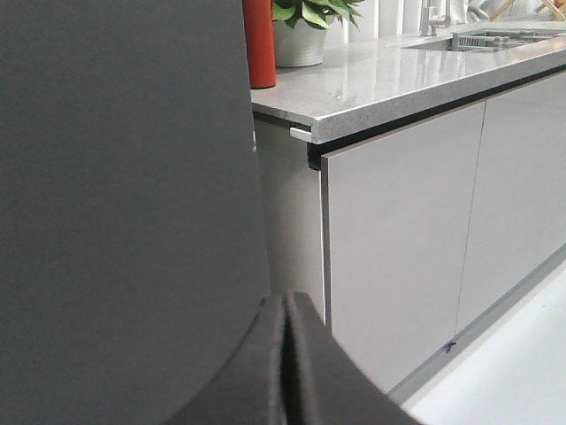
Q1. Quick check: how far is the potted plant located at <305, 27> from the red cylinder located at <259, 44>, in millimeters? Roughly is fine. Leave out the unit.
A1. 288

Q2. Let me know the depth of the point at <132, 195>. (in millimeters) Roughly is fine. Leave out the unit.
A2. 452

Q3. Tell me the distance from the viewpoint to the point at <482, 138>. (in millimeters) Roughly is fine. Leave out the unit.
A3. 1052

